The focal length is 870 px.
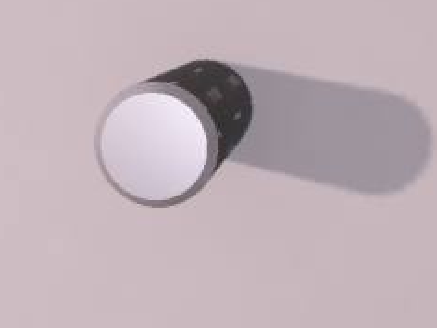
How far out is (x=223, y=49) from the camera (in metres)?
0.482

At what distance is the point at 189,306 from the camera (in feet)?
1.683

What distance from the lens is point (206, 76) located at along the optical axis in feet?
1.350

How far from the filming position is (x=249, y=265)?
503mm

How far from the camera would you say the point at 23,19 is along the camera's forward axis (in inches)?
19.51
